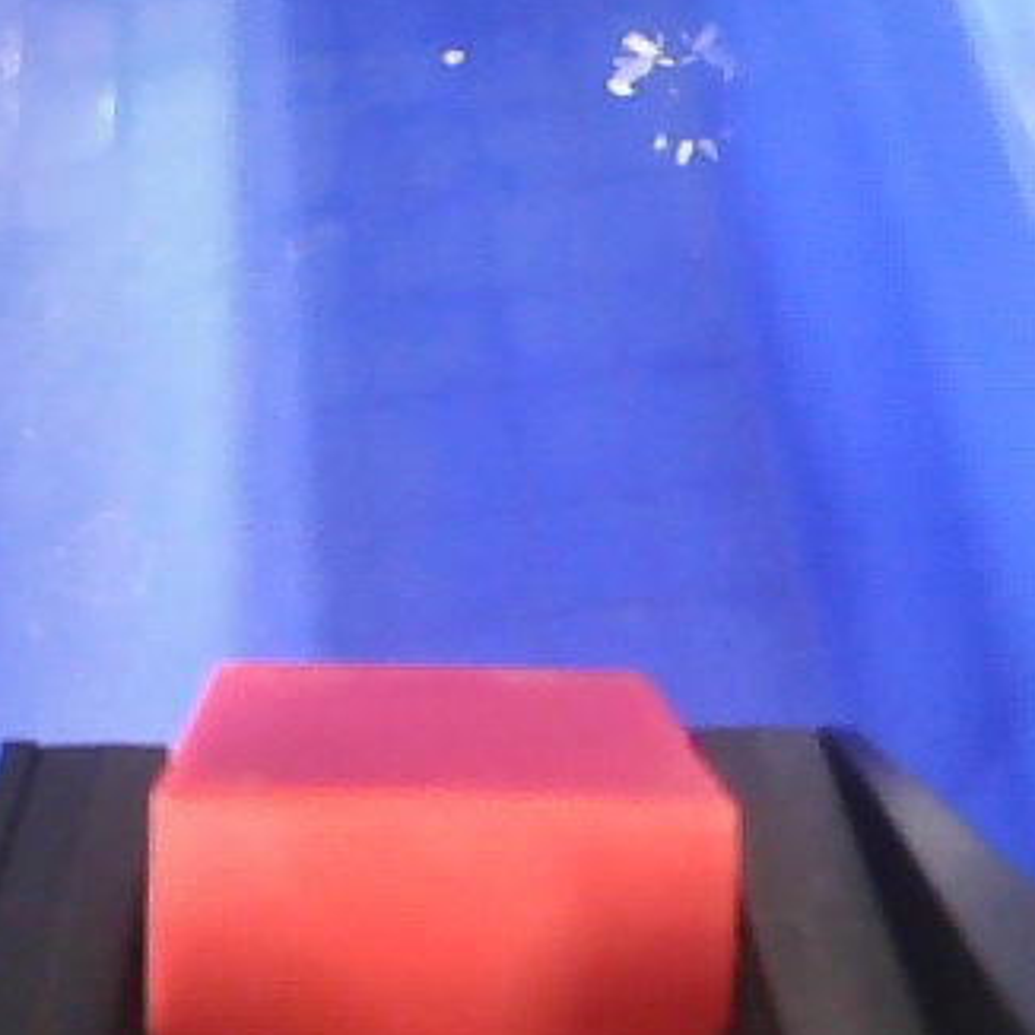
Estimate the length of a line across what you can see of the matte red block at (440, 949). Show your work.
Real span ~ 3.3 cm
Endpoints: (150, 949), (734, 949)
Span in the image = 734 - 150 = 584 px
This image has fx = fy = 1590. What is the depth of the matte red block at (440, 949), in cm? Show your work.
Distance from the camera = focal length * real span / span in the image = 1590 * 3.3 / 584 = 9.0 cm
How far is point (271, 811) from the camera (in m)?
0.09
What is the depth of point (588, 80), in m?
0.43
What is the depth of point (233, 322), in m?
0.40
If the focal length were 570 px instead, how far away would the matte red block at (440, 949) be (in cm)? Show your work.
Distance from the camera = focal length * real span / span in the image = 570 * 3.3 / 584 = 3.2 cm
